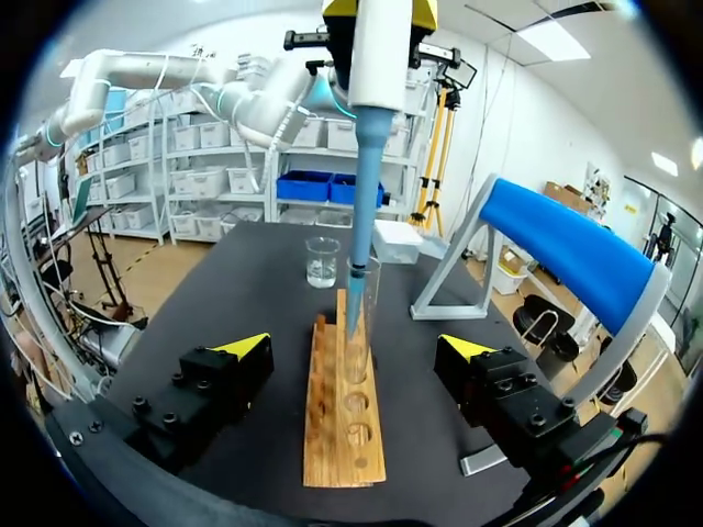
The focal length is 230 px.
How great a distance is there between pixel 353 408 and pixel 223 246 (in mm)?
533

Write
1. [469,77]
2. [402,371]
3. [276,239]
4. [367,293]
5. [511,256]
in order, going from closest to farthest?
[367,293]
[402,371]
[276,239]
[469,77]
[511,256]

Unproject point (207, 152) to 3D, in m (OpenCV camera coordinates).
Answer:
(-1.276, -0.895, 1.535)

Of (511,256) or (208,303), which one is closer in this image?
(208,303)

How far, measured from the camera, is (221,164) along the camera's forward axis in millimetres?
1975

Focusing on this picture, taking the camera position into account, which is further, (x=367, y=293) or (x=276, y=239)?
(x=276, y=239)

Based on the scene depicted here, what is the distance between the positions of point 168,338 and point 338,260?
409mm

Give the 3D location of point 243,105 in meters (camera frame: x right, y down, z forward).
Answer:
(-0.185, -0.247, 0.288)

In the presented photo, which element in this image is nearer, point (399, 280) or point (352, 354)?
point (352, 354)

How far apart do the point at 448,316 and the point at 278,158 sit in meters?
1.742

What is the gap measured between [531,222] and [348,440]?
0.929ft

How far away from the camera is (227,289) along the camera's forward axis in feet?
1.313

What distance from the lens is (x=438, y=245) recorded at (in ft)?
2.069

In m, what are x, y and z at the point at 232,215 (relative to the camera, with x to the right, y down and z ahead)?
(-1.119, -0.370, 1.862)

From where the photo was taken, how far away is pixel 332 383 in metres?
0.255

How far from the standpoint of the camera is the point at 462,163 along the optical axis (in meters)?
2.184

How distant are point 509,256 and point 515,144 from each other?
1.465 meters

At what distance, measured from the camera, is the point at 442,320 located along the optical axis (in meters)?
0.402

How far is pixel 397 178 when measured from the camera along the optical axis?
223.3cm

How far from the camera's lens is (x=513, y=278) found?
175.5 cm

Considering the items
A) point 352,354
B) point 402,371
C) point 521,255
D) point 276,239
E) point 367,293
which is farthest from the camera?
point 521,255

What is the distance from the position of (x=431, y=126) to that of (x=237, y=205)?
74.82 inches

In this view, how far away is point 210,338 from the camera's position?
11.42 inches
